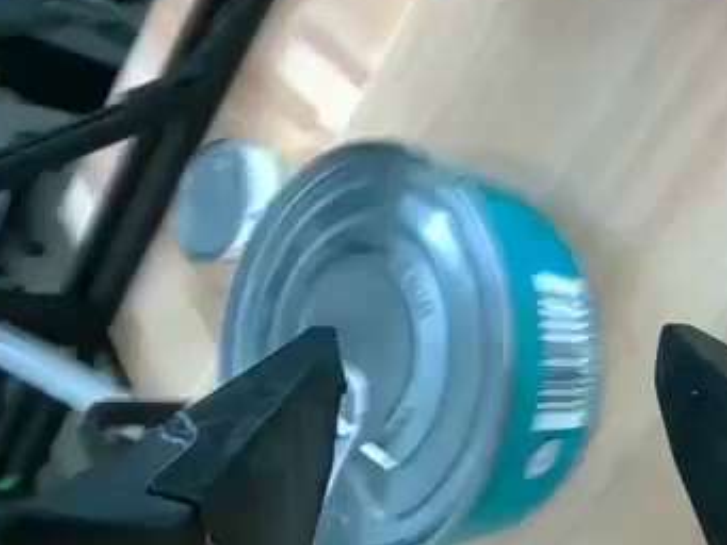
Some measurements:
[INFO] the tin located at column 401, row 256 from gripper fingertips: 1.5 inches
